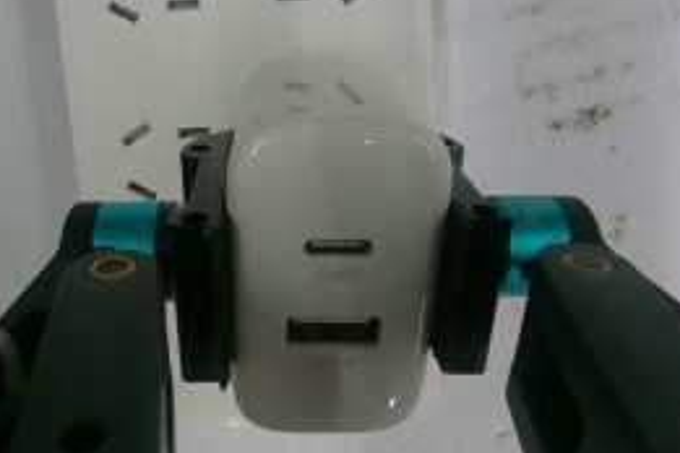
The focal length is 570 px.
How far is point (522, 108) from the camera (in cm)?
15.4
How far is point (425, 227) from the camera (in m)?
0.088
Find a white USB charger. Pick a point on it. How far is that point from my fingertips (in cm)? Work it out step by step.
Where the fingertips would meet: pixel (314, 240), depth ≈ 11.2 cm
White USB charger: pixel (334, 274), depth ≈ 9.1 cm
Forward = object depth − fingertip depth = 9.1 − 11.2 = -2.1 cm
Right of the fingertips ≈ 0.1 cm
Down from the fingertips ≈ 0.4 cm
Straight-line distance = √(forward² + right² + down²) = √((-2.1)² + 0.1² + 0.4²) = 2.1 cm
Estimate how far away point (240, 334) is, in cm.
9.5
